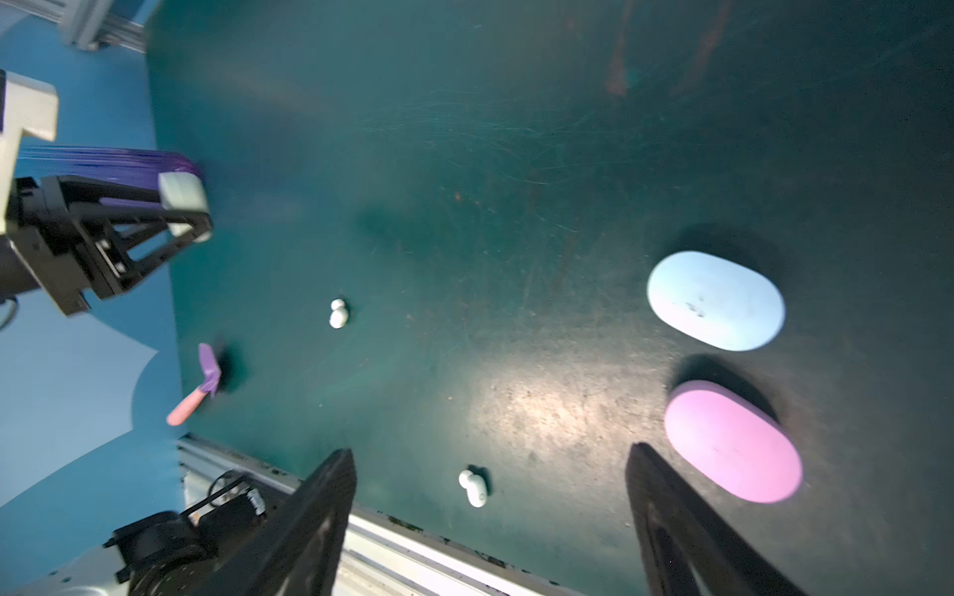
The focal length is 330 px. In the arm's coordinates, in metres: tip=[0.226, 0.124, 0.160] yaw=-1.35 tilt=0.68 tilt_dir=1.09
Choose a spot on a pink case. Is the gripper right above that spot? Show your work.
Pink case: pixel (732, 447)
Going straight down, the gripper lands at: (605, 352)
Error right in the image ≈ 0.067 m
Error up in the image ≈ -0.031 m
Image right, in the arm's axes = (cos(yaw), sin(yaw)) = (cos(-1.35), sin(-1.35)) = (0.219, -0.976)
Image up, in the arm's axes = (-sin(yaw), cos(yaw)) = (0.976, 0.219)
Move = error right · image right + error up · image up = 0.067 · (0.219, -0.976) + (-0.031) · (0.976, 0.219) = (-0.016, -0.072) m
New position = tip + move = (0.226, 0.124) + (-0.016, -0.072) = (0.210, 0.052) m
Length of the move = √((-0.016)² + (-0.072)²) = 0.074 m
Lined up (within 0.02 m)? 0.074 ≥ 0.02, so no
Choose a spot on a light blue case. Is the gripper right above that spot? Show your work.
Light blue case: pixel (715, 300)
Going straight down, the gripper lands at: (605, 352)
Error right in the image ≈ 0.058 m
Error up in the image ≈ 0.037 m
Image right, in the arm's axes = (cos(yaw), sin(yaw)) = (cos(-1.35), sin(-1.35)) = (0.219, -0.976)
Image up, in the arm's axes = (-sin(yaw), cos(yaw)) = (0.976, 0.219)
Move = error right · image right + error up · image up = 0.058 · (0.219, -0.976) + 0.037 · (0.976, 0.219) = (0.049, -0.049) m
New position = tip + move = (0.226, 0.124) + (0.049, -0.049) = (0.275, 0.075) m
Length of the move = √(0.049² + (-0.049)²) = 0.069 m
Lined up (within 0.02 m)? 0.069 ≥ 0.02, so no
